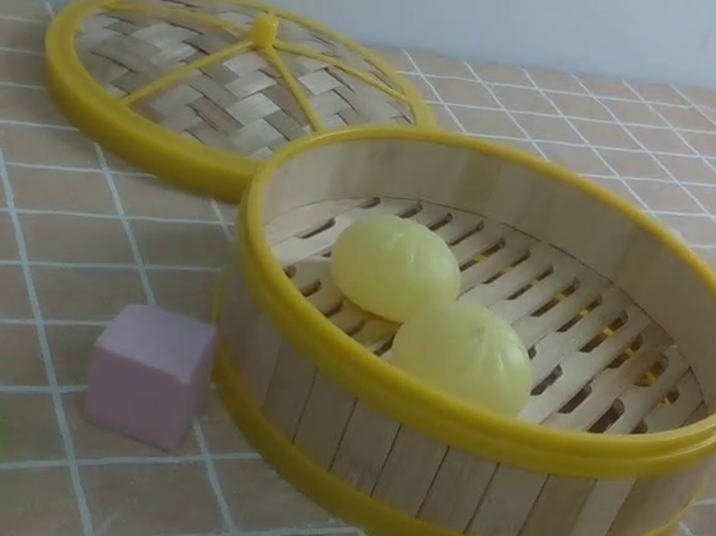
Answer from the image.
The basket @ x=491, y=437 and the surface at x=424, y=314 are 70 mm apart.
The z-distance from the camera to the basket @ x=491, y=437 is 375 mm.
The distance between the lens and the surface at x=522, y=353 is 429 mm.
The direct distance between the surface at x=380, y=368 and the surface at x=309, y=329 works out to 30 mm.
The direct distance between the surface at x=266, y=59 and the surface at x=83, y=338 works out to 236 mm.
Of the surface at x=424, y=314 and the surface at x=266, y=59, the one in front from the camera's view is the surface at x=424, y=314.
